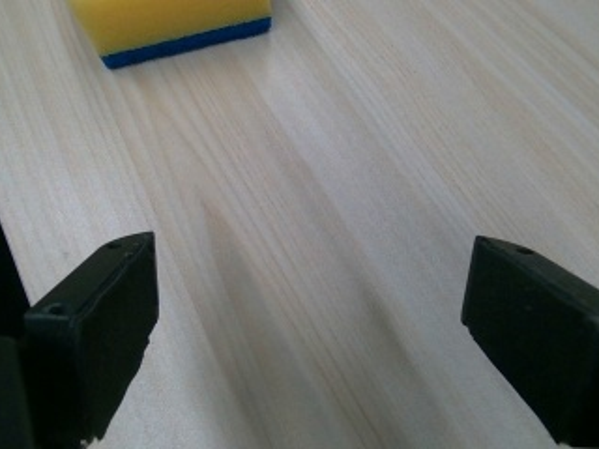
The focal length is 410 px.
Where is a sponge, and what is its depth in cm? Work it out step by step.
Pixel: (169, 27)
Opposite edges: (87, 34), (259, 34)
Apparent size = 259 - 87 = 172 px
Real size ≈ 6.6 cm
Distance from the camera = focal length · real size / apparent size = 410 · 6.6 / 172 = 15.7 cm
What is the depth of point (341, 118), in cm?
15.4
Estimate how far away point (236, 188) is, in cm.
14.8
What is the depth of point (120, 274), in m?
0.074
